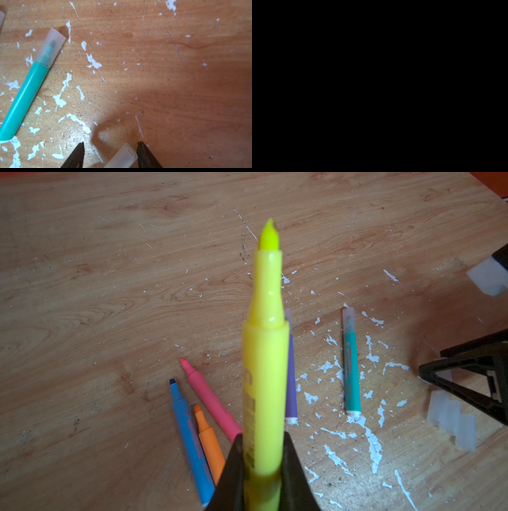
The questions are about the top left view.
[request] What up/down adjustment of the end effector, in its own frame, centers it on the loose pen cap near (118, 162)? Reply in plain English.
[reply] The loose pen cap near (118, 162) is 17 mm down.
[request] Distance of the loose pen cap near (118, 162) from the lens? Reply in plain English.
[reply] Its depth is about 100 mm.
